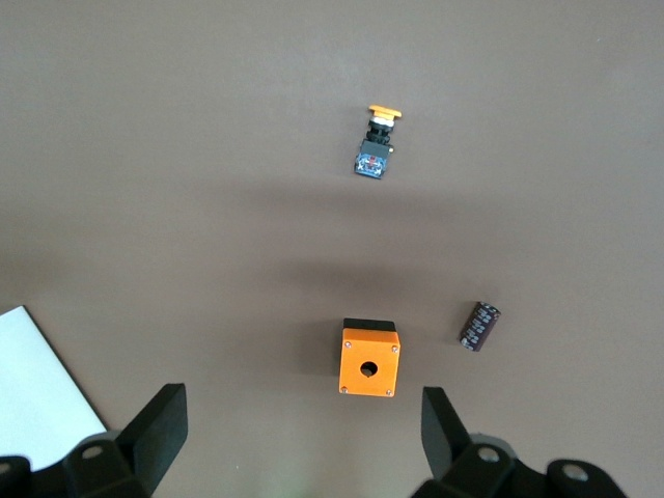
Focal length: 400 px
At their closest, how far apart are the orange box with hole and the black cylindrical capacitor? ~9.0cm
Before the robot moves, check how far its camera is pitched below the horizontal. ~74°
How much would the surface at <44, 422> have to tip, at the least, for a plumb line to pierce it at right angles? ~88°
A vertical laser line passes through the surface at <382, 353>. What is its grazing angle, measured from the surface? ~89°
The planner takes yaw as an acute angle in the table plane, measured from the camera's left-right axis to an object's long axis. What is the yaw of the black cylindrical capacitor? ~66°
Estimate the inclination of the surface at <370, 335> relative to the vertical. ~1°
